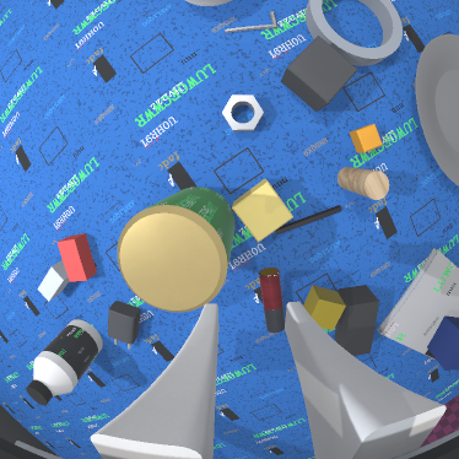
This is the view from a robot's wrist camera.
(1) Ignoring left-right and up-down, how far ahead of the fingers along the gripper's pointing direction is the battery @ 273,298? Roughly is fine. Tell me briefly.
Solution: The battery @ 273,298: 14 centimeters.
(2) How should the jaws travel relative to themselves to get to the driver bit? Roughly is fine. Reply in plain English.
Solution: To get to the driver bit: 7 centimeters right, 1 centimeter up and 15 centimeters forward.
(3) How far should you strafe to line up with the block @ 366,139? Roughly is fine. Tell me briefly.
Solution: About 11 centimeters right, I think.
(4) Lateral offset direction of the cylinder @ 363,182 relative to the TCP: left or right? Tell me briefly.
Solution: From what I can see, right.
(5) to point at the can @ 178,249 how must the gripper move in left right and up down
Roughly is fine. Tell me briefly.
Solution: You'd go 4 centimeters left and 2 centimeters up.
